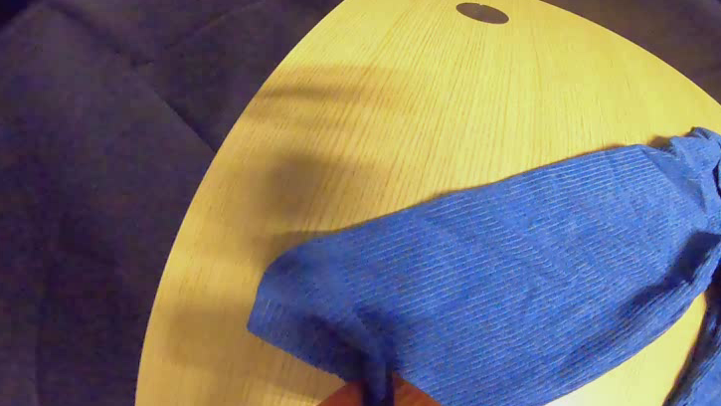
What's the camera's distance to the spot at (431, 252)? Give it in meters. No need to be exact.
0.15

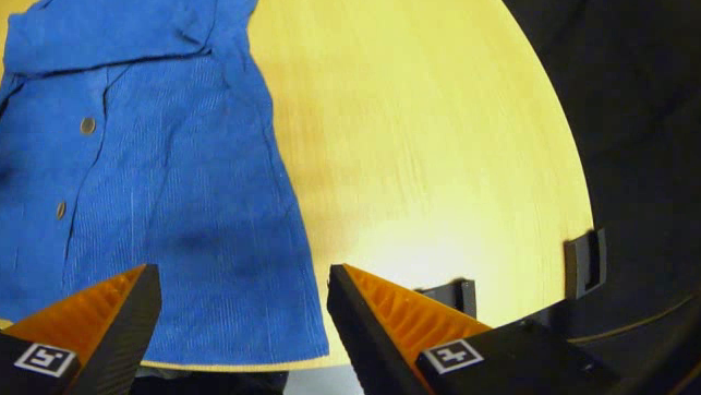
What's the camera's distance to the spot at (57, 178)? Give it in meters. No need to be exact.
0.27

